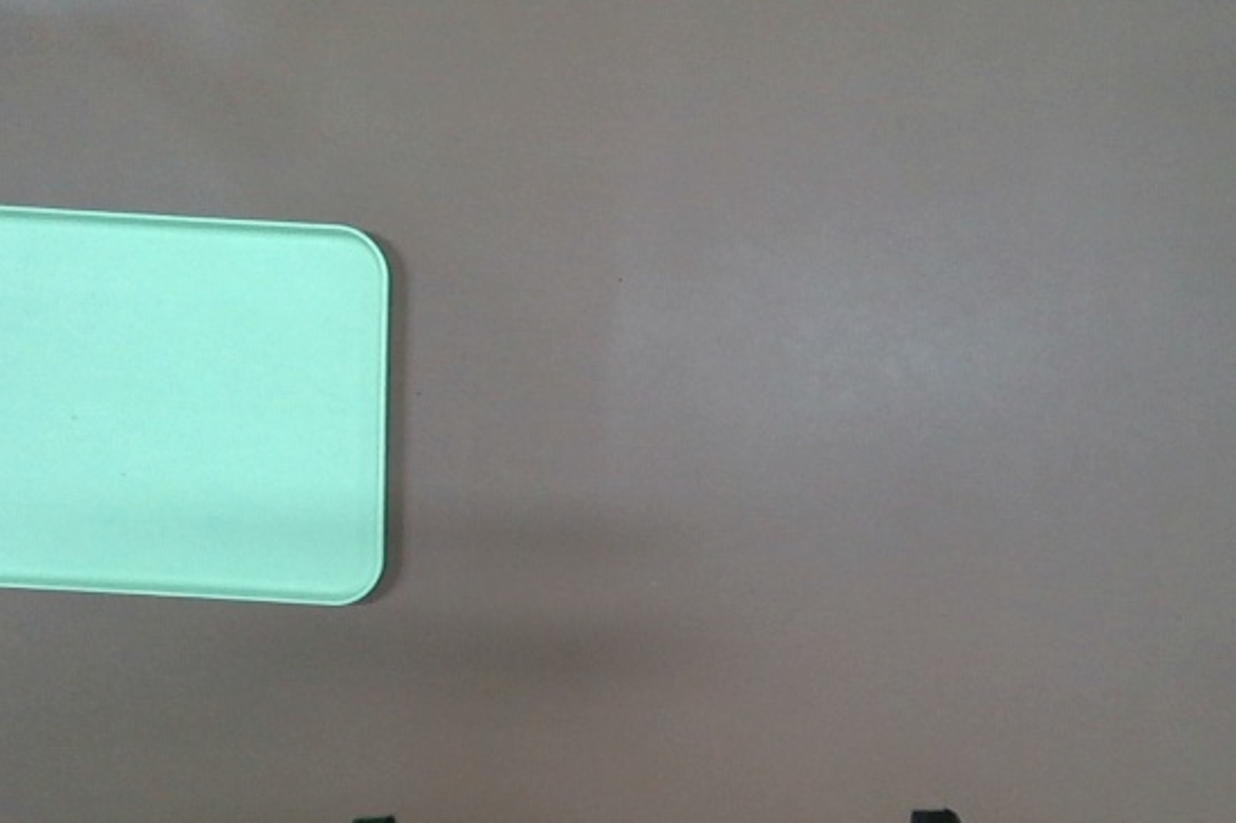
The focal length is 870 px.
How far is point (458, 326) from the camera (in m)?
0.607
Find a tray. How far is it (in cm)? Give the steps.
Location: (187, 366)
Opposite edges: (180, 596), (192, 219)
Span in pixels = sqrt((192 - 180)^2 + (596 - 219)^2) = 377 px
Actual span: about 26.7 cm
Distance from the camera = focal length * actual span / span in pixels = 870 * 26.7 / 377 = 61.6 cm
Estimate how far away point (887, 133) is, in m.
0.592
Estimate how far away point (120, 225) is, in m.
0.597
